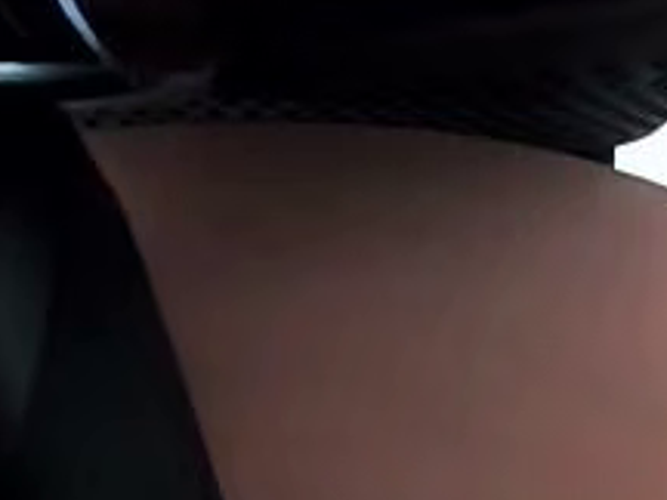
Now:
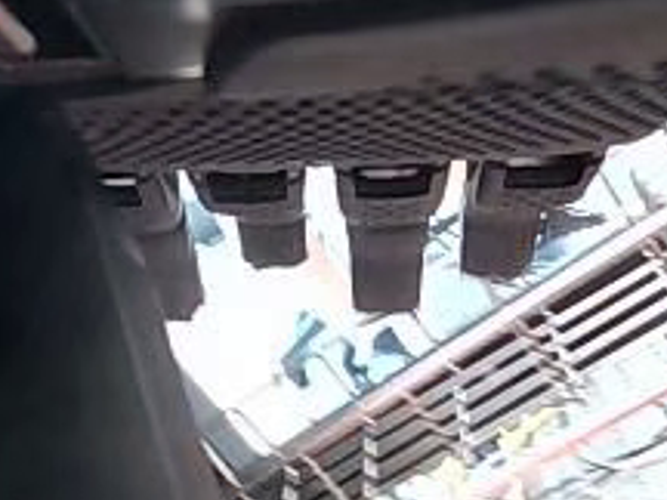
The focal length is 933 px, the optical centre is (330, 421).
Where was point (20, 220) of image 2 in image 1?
on the gripper
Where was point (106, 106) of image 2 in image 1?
on the gripper
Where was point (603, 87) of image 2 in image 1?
on the gripper
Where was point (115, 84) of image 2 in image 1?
on the gripper
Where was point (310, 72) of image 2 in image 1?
on the gripper
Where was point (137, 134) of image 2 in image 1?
on the gripper
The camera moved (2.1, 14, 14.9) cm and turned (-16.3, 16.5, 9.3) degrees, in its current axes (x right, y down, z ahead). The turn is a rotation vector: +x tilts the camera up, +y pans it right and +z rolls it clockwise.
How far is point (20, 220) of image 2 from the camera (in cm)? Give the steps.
Match in image 1: it moves with the camera, so can't triangulate
Depth by eye ≈ 5.3 cm
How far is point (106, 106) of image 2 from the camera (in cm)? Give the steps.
Match in image 1: it moves with the camera, so can't triangulate
Depth by eye ≈ 6.8 cm
